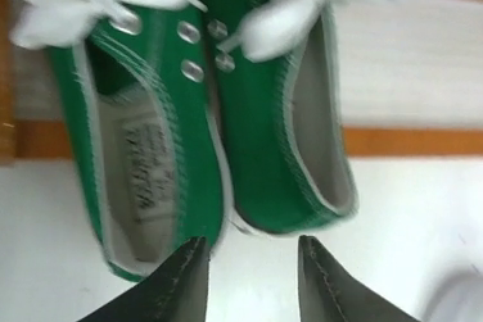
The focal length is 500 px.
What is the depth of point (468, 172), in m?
0.384
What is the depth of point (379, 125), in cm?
35.2
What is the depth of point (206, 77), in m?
0.234
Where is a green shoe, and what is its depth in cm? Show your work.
Location: (276, 68)
Edges: (219, 103), (337, 87)
Size in pixels = √((337 - 219)² + (103 - 87)²) = 119 px
Actual size ≈ 5.7 cm
Depth = focal length · actual size / size in pixels = 500 · 5.7 / 119 = 23.9 cm
